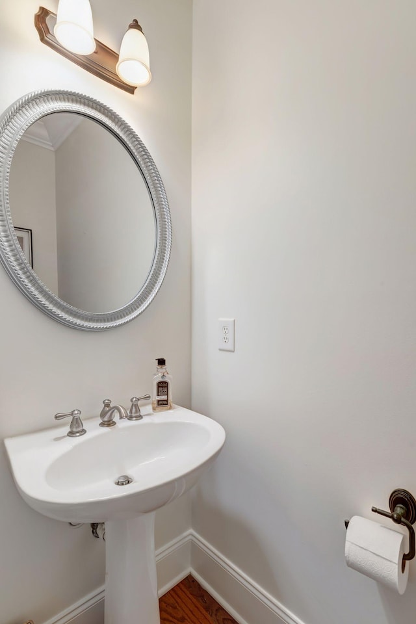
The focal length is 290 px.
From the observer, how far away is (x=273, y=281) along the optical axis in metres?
0.96

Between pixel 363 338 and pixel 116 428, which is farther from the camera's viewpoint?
pixel 116 428

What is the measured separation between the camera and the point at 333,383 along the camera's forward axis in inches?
32.1

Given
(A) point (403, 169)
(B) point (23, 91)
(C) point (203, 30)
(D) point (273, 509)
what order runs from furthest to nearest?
(C) point (203, 30) > (D) point (273, 509) > (B) point (23, 91) > (A) point (403, 169)

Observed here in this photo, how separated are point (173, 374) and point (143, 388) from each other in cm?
16

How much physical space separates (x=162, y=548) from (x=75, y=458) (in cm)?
71

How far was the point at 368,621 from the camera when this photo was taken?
0.75 metres

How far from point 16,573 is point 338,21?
177 centimetres

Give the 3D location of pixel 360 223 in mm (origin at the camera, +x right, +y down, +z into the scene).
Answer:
(397, -229, 752)

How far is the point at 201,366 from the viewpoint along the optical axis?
1.25 meters

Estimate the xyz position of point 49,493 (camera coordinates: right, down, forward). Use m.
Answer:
(-0.32, 0.37, 0.59)

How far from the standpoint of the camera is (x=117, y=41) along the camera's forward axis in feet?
3.26

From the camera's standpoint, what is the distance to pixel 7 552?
2.64 ft

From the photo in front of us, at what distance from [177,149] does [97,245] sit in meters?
0.56

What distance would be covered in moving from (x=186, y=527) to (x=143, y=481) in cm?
86

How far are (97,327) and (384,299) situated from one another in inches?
33.3

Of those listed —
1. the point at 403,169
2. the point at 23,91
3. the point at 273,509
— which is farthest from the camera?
the point at 273,509

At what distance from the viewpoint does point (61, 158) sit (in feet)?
2.95

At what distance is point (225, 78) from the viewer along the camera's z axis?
1.10 m

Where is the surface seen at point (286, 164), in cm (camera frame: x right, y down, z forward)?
(25, -46, 91)

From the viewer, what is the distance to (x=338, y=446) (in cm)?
81

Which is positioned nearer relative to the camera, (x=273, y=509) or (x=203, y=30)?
(x=273, y=509)
